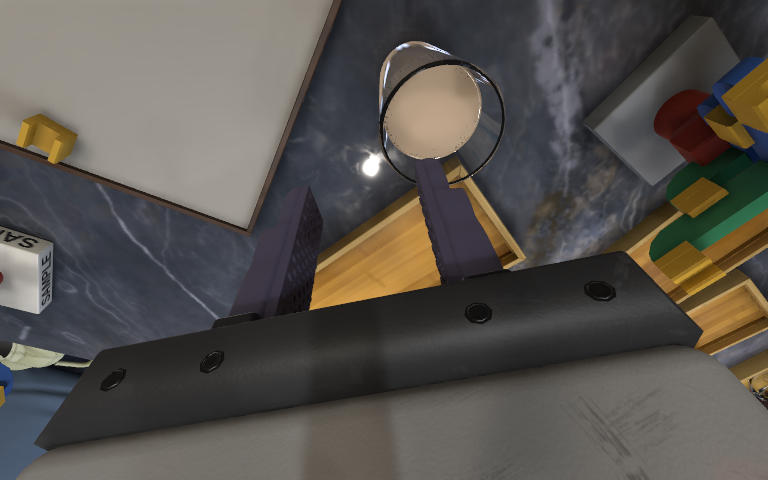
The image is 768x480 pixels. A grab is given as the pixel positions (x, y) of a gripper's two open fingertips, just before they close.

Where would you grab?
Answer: [[18, 118], [85, 154]]

